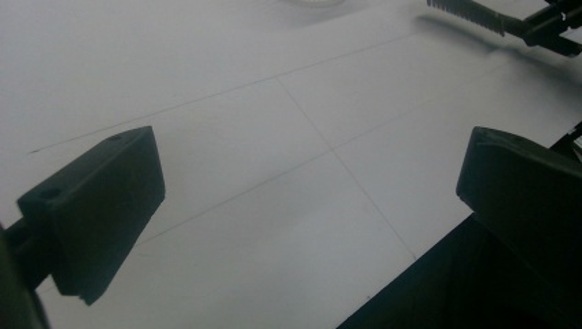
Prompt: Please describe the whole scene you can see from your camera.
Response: A pale, mostly bare surface marked with thin straight lines fills most of the view, with a dark area beyond its edge at the lower right. Two dark gripper fingers reach in from the left and right sides. At the top there is part of a pale curved object, and in the top right corner a dark object with a ridged section.

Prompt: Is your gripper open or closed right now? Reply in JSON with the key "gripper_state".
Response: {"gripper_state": "open"}

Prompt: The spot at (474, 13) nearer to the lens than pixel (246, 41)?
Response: no

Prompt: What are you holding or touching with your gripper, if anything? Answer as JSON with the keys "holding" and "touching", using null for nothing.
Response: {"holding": null, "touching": null}

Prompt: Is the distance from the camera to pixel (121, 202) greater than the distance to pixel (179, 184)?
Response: no

